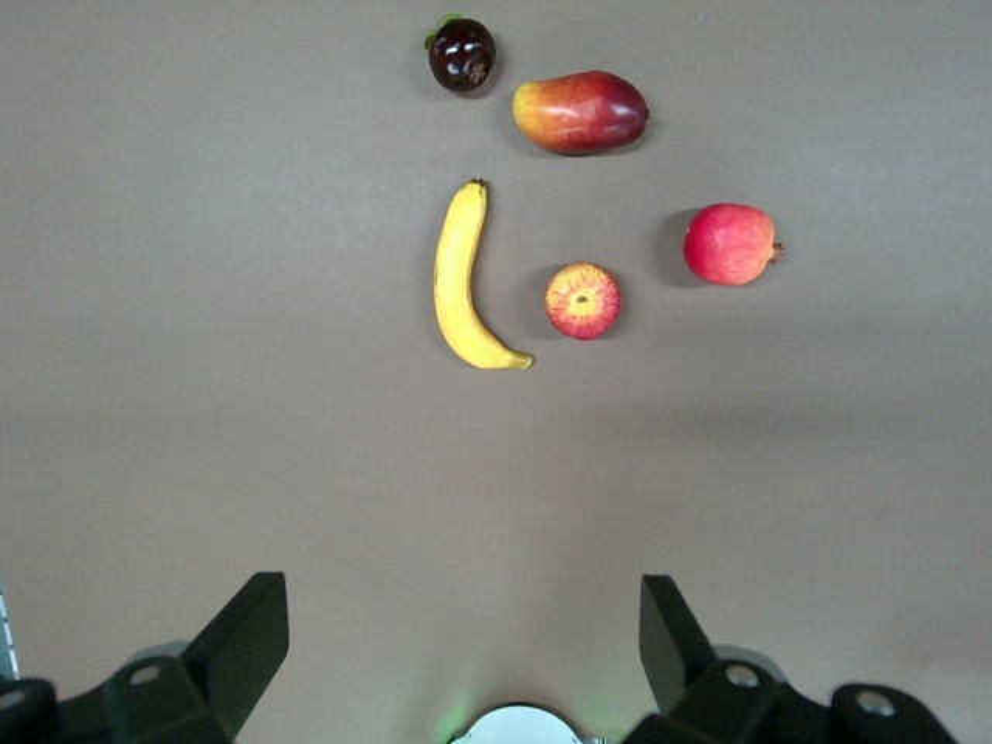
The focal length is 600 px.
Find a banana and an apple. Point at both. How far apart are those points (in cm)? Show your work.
Banana: at (470, 340), depth ≈ 60.3 cm
Apple: at (583, 298), depth ≈ 55.3 cm
Offset in the image plane ≈ 11.2 cm
Depth offset = 60.3 − 55.3 = 5.0 cm
Straight-line distance = √(offset in the image plane² + depth offset²) = √(11.2² + 5.0²) = 12.3 cm
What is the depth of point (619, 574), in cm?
67.8
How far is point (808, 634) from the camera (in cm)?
67.5
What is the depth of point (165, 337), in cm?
65.9
